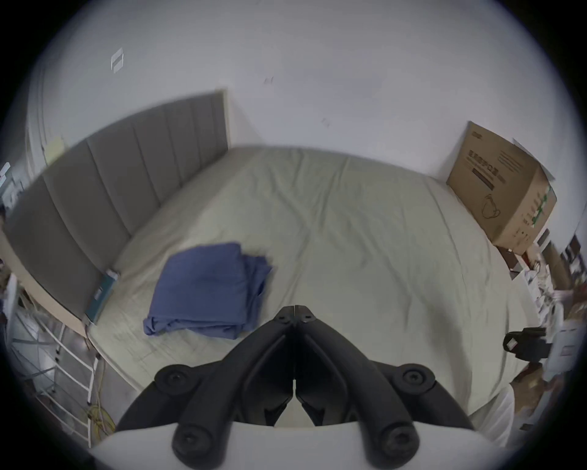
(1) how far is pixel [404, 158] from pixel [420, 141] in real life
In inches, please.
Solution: ~6.1 inches.
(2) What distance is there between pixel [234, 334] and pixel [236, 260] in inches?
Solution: ~5.4 inches.
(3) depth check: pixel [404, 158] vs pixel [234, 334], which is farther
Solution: Pixel [404, 158].
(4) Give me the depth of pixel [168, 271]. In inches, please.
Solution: ~11.8 inches.
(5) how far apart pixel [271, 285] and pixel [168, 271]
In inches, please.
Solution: ~8.8 inches.
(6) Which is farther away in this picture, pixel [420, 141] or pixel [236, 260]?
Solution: Pixel [420, 141].
